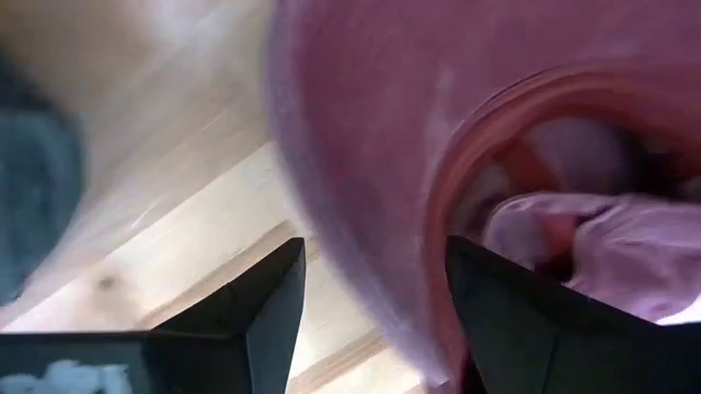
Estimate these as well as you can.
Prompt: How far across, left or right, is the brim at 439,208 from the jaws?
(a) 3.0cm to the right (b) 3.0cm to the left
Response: a

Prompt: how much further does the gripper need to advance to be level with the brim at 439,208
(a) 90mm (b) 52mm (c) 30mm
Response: b

